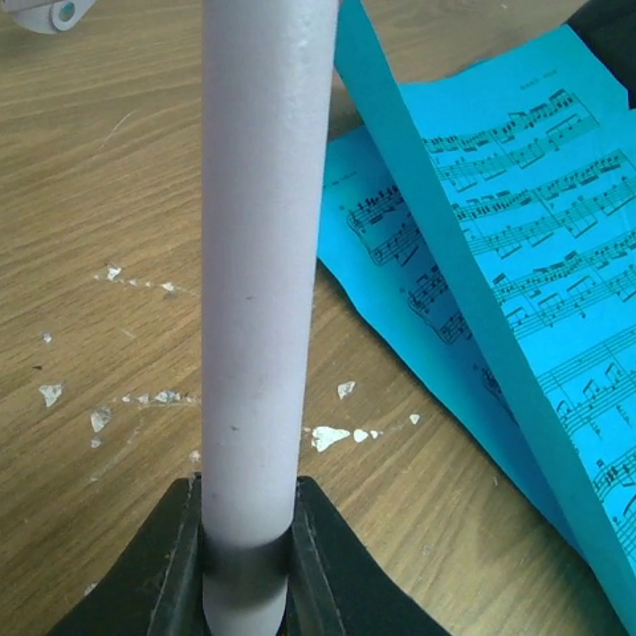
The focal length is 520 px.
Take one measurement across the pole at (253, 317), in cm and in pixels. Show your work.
Actual span ≈ 1.3 cm
Endpoints: (202, 317), (310, 318)
Span in pixels = sqrt((310 - 202)^2 + (318 - 317)^2) = 108 px
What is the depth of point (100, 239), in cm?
17.2
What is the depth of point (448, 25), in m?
0.330
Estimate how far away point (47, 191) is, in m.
0.175
